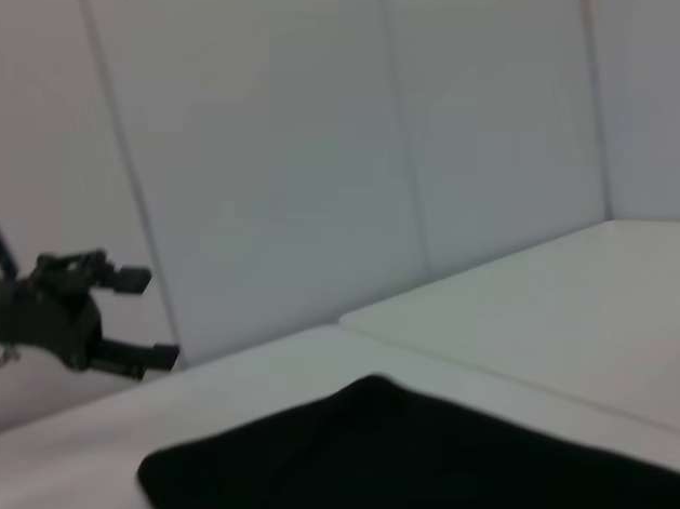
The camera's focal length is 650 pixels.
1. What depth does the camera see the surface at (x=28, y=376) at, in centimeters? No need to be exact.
Somewhere near 71 centimeters.
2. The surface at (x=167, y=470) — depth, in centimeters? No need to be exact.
It's 50 centimeters away.
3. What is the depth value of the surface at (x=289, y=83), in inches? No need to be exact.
32 inches from the camera.
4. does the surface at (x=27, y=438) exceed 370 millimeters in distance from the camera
yes
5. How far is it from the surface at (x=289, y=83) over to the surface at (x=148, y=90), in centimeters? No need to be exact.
About 17 centimeters, straight-line.
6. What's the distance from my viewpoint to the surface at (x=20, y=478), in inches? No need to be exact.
23 inches from the camera.
